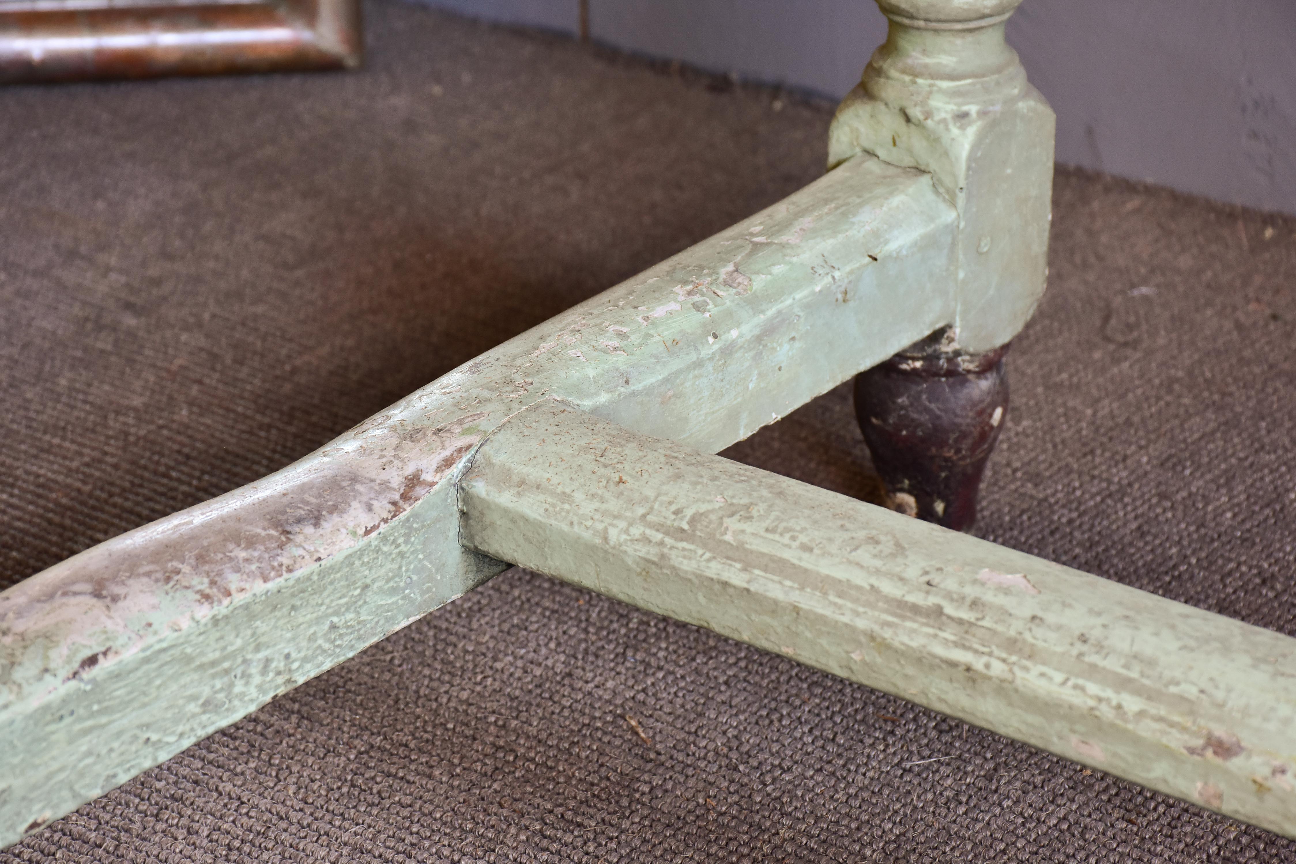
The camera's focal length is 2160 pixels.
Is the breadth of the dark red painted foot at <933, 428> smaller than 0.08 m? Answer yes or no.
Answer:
yes
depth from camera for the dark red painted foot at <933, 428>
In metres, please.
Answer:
~0.747 m
